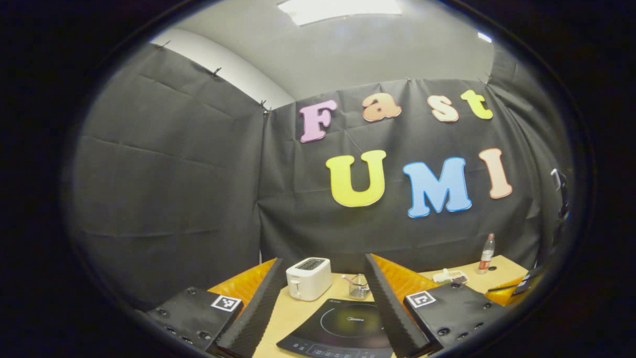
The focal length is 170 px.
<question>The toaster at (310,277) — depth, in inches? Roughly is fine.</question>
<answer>21 inches</answer>
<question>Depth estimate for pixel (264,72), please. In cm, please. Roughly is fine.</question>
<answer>211 centimetres</answer>
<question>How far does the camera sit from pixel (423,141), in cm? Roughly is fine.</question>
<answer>80 centimetres</answer>
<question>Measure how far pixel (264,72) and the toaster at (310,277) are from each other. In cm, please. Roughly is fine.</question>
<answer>298 centimetres</answer>
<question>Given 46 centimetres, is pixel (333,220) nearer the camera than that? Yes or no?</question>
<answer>no</answer>
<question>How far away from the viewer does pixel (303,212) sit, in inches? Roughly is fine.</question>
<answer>39 inches</answer>
